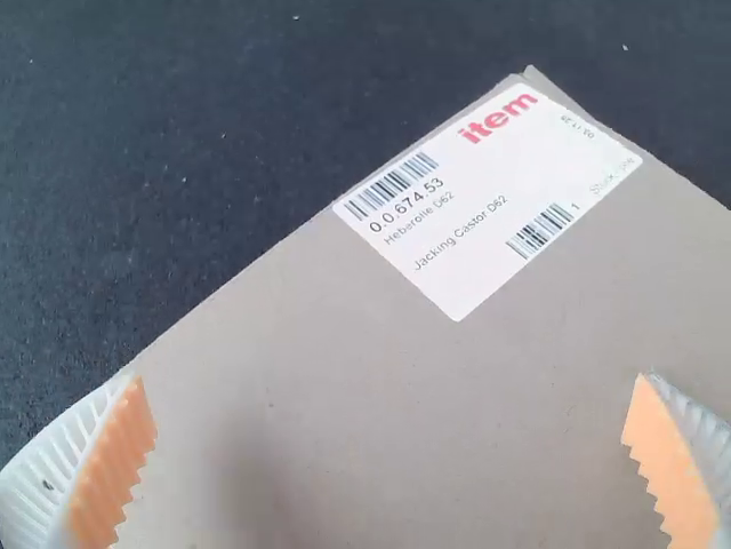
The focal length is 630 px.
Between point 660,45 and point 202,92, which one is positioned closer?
point 202,92

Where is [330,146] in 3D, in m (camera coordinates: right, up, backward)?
(-0.027, 0.059, -0.263)

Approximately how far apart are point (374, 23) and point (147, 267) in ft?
0.531

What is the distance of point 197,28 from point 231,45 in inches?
1.02

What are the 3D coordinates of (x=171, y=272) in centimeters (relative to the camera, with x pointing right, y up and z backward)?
(-8.9, 0.5, -23.8)

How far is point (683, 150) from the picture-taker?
0.278 metres

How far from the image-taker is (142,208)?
0.813 ft

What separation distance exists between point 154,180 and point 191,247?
39 millimetres

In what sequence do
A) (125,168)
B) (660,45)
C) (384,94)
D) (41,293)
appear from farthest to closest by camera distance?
1. (660,45)
2. (384,94)
3. (125,168)
4. (41,293)

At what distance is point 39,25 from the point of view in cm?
28.8

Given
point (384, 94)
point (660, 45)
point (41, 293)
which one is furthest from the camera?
point (660, 45)

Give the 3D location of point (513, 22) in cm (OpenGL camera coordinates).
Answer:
(6.2, 13.8, -29.9)

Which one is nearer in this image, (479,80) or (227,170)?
(227,170)

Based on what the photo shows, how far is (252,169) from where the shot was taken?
0.257 m

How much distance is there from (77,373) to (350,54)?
190 mm

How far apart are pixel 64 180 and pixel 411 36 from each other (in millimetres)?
182

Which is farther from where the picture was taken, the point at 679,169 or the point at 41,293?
the point at 679,169

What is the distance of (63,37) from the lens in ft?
0.930

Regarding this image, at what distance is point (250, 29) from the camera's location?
0.942 feet

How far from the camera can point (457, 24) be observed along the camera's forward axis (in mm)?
295

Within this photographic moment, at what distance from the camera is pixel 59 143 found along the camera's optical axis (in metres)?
0.258

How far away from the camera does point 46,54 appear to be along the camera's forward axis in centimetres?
27.9

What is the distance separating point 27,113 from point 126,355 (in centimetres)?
15.1
